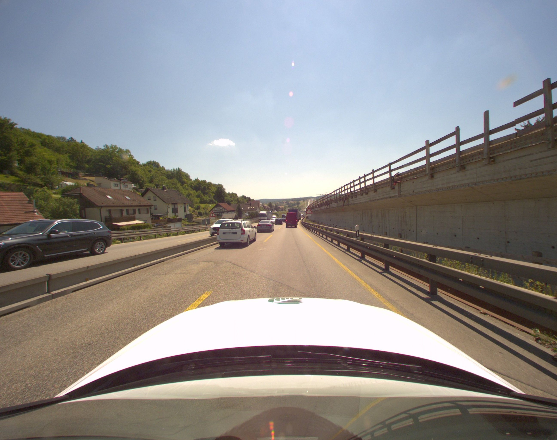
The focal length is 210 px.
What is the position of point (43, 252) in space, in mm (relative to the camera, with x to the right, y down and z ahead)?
(-8676, 1223, 7564)

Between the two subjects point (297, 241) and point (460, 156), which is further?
point (297, 241)

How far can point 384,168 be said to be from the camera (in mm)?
13839

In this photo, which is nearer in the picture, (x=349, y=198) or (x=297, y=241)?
(x=297, y=241)

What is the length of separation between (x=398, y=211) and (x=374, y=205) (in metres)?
2.90

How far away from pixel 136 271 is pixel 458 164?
11712mm

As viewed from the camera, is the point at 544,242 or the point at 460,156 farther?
the point at 460,156

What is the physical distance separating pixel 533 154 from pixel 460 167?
2.29 metres

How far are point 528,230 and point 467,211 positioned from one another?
2.33m

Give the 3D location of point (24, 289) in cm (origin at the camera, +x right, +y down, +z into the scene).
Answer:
(-467, 127, 377)

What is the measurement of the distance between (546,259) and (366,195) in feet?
40.6

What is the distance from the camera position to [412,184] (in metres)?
11.0

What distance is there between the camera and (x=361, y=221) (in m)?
21.4

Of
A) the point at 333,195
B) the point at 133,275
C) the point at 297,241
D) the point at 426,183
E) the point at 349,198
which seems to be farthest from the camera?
the point at 333,195

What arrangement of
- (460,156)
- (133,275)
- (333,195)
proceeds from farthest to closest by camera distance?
1. (333,195)
2. (460,156)
3. (133,275)

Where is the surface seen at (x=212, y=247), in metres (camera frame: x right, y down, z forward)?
(-3.92, 1.60, 11.68)

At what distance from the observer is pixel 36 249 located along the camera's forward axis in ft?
24.0

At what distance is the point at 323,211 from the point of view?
138 ft

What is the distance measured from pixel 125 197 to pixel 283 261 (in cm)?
5122

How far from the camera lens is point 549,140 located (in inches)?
206

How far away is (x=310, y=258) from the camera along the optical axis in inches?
315

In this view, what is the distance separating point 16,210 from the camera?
29.1 meters

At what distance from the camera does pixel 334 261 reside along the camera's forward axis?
741 cm
